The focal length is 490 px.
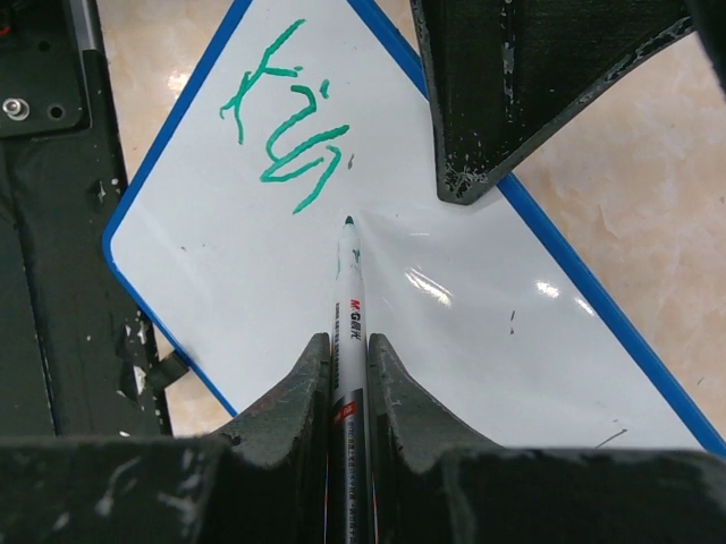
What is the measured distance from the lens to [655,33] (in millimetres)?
107

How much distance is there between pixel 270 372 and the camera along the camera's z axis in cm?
25.5

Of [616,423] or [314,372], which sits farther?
[616,423]

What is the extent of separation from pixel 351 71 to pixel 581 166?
8.67 inches

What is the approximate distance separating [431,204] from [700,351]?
279mm

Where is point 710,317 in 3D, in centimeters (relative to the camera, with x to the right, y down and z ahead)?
(24.6, 3.2, 34.2)

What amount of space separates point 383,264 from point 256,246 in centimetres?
6.5

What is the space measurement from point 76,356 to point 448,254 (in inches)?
9.71

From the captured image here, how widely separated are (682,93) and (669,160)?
48 mm

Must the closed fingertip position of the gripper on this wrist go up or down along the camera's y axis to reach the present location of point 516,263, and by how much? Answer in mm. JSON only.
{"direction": "up", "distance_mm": 24}

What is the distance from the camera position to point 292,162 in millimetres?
202

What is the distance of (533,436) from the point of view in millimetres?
199

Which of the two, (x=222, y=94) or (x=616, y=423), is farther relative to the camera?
(x=222, y=94)

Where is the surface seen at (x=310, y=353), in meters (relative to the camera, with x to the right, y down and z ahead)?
(-0.013, 0.020, 0.120)

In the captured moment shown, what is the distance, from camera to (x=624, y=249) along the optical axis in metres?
0.34

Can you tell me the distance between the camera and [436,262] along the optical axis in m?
0.19

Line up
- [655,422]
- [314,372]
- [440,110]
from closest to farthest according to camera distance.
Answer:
[314,372], [440,110], [655,422]

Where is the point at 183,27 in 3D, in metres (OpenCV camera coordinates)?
(-0.114, -0.155, 0.310)

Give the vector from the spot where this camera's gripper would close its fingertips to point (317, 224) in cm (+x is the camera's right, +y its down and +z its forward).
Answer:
(-1.6, -4.1, 5.9)

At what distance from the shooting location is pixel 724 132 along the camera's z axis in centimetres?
34.3

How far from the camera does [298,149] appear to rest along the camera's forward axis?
0.20 metres

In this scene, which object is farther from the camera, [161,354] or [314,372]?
[161,354]

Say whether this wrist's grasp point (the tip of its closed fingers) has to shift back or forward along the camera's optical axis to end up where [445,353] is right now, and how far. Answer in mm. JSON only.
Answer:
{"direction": "forward", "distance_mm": 53}

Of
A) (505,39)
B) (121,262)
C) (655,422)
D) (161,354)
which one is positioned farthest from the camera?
(161,354)

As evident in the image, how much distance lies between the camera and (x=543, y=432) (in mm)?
196

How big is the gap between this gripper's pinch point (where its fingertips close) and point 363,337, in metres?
0.01

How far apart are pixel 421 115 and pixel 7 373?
0.949 feet
